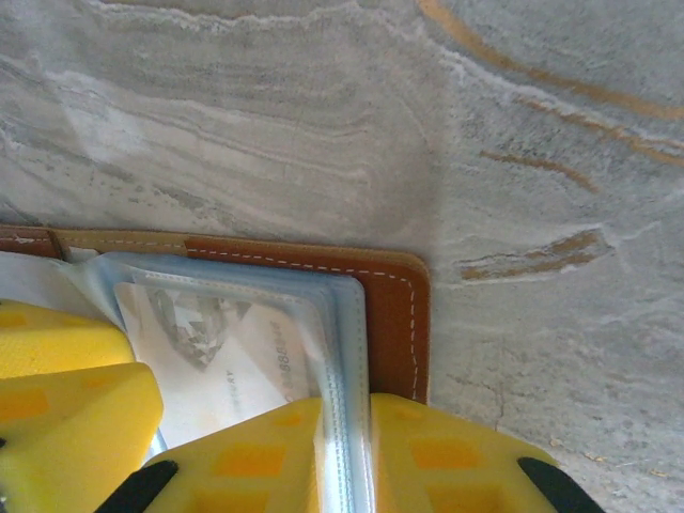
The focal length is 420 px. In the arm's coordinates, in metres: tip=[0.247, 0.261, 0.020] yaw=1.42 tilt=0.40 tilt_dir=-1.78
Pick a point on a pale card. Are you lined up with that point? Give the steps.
Pale card: at (224, 363)
Where the gripper would land: (348, 415)
Error right in the image ~ -0.031 m
Error up in the image ~ 0.007 m
Image right, in the arm's axes = (cos(yaw), sin(yaw)) = (cos(1.42), sin(1.42)) = (0.150, 0.989)
Image up, in the arm's axes = (-sin(yaw), cos(yaw)) = (-0.989, 0.150)
Move = error right * image right + error up * image up = -0.031 * (0.150, 0.989) + 0.007 * (-0.989, 0.150) = (-0.012, -0.030) m
Goal = tip + move = (0.247, 0.261) + (-0.012, -0.030) = (0.235, 0.231) m
Distance to move = sqrt((-0.012)**2 + (-0.030)**2) = 0.032 m
Lined up (within 0.02 m)? 0.032 >= 0.02, so no
